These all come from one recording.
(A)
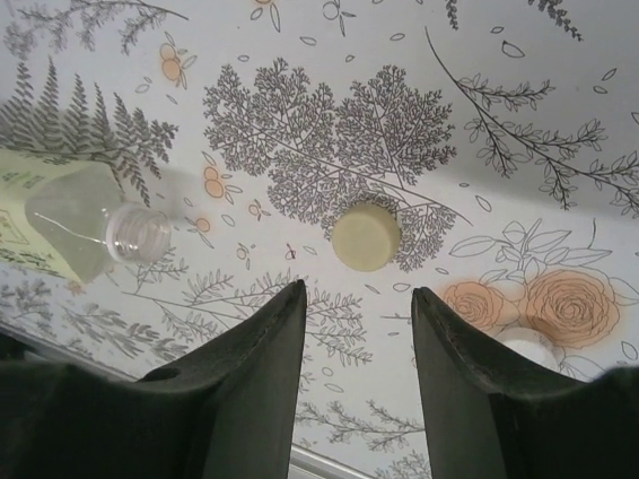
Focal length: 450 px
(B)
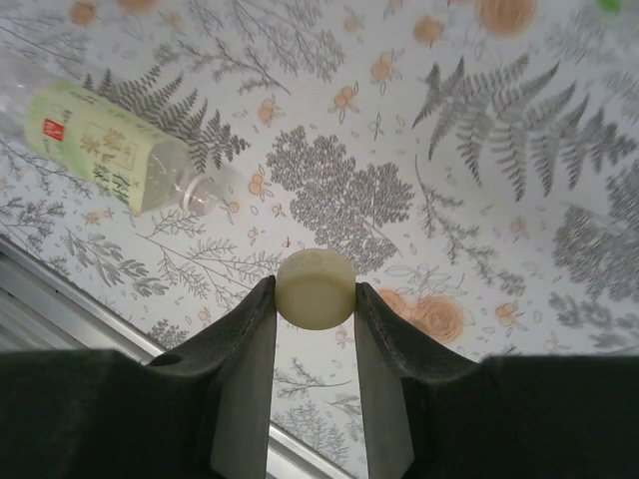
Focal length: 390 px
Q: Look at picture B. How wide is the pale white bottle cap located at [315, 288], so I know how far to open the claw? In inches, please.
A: 1.1
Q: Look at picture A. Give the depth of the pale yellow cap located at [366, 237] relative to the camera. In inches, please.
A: 7.8
